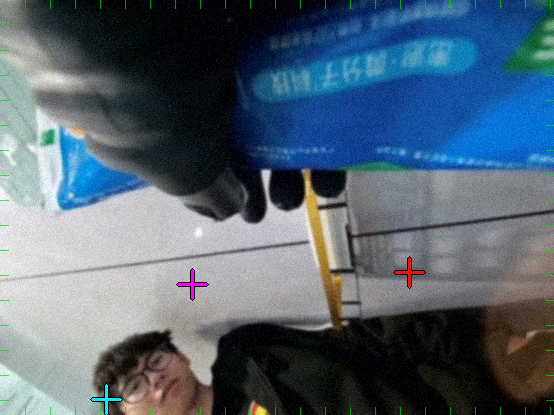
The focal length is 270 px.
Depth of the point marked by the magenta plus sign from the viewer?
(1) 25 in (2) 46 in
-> 1
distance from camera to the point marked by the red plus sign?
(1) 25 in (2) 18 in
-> 2
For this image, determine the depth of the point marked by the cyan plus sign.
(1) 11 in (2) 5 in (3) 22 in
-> 3
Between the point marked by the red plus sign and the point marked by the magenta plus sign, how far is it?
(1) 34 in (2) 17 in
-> 2
